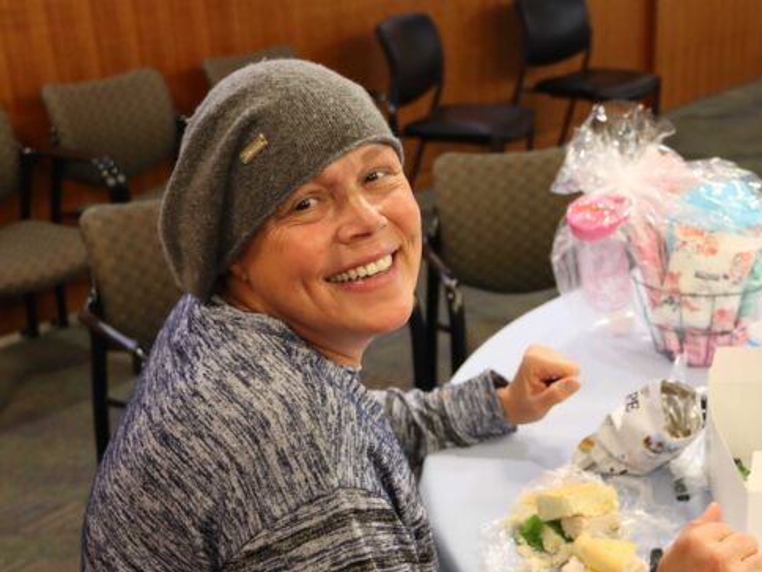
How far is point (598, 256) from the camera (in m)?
1.614
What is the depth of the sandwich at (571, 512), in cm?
111.7
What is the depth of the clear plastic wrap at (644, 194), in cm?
163.8
